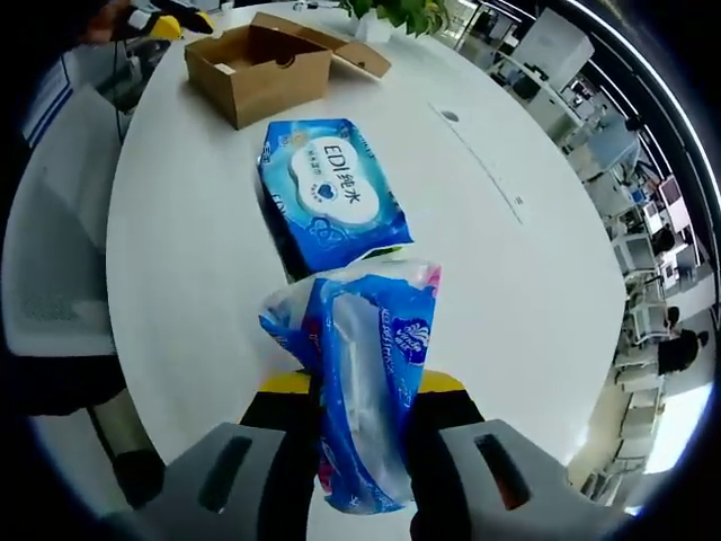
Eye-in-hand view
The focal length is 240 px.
(1) How far from the camera would you say the crinkly blue plastic pack at 358,383 is?
1: 27.0 inches
2: 3.0 inches
3: 12.9 inches
4: 6.2 inches
Solution: 2
(2) Judging by depth only, is the smooth white desk at 507,282 nearer to the viewer than the brown cardboard shoe box at 257,73?
1: Yes
2: No
Solution: 2
(3) Estimate how far the brown cardboard shoe box at 257,73 lies from the crinkly blue plastic pack at 358,383 in the physical scene.
1: 7.4 inches
2: 12.6 inches
Solution: 2
